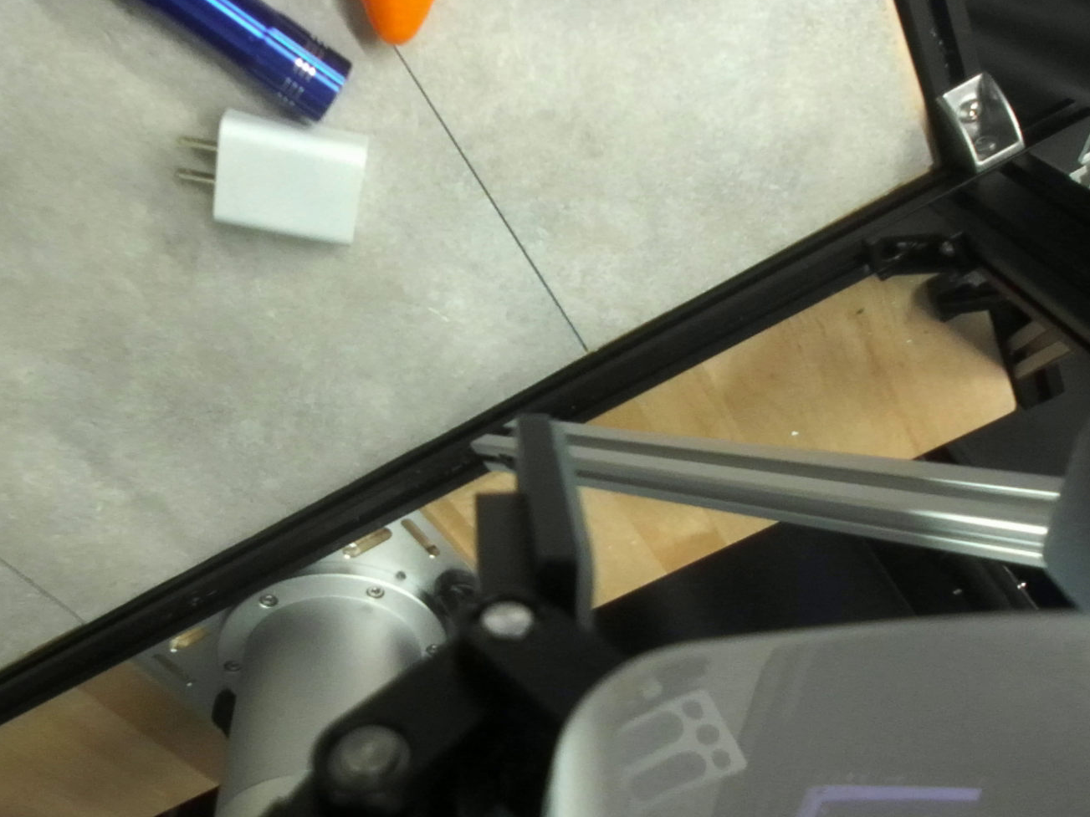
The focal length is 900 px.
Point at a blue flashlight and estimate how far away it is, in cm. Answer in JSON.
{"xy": [301, 69], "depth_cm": 30.9}
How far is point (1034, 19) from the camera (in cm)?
34.6
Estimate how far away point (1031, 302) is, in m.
0.309
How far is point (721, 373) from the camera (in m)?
0.417
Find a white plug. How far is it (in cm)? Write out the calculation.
Pixel: (289, 166)
Opposite edges: (259, 228), (278, 122)
Apparent size = sqrt((278 - 259)**2 + (228 - 122)**2) = 108 px
Real size ~ 3.9 cm
Distance = focal length * real size / apparent size = 900 * 3.9 / 108 = 32.5 cm
